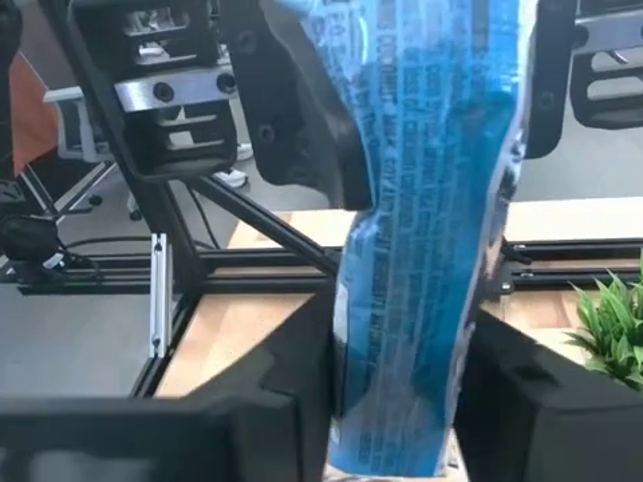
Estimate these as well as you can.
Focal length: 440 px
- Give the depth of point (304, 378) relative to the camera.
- 0.068 m
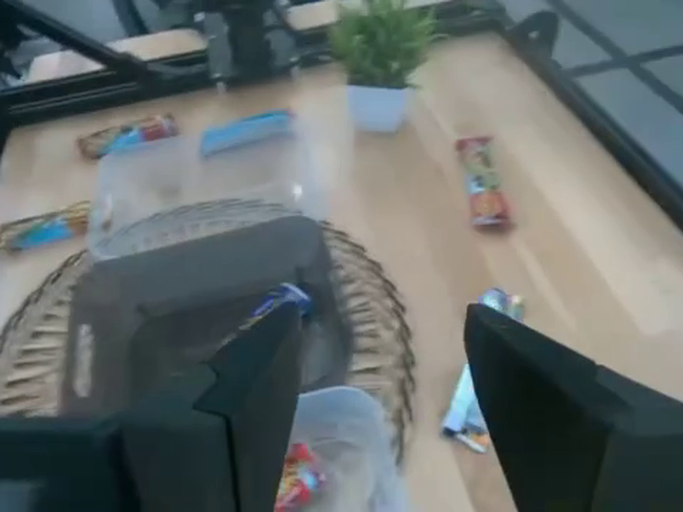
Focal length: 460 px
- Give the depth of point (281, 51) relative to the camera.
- 0.649 m
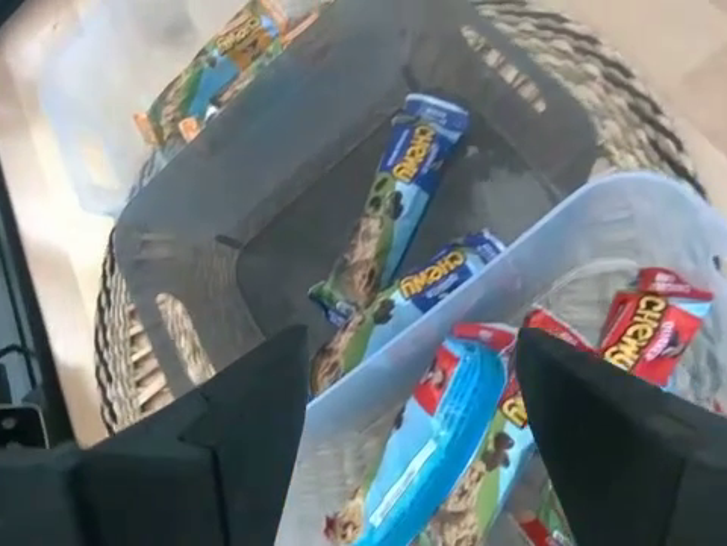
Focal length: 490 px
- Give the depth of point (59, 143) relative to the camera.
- 0.433 m
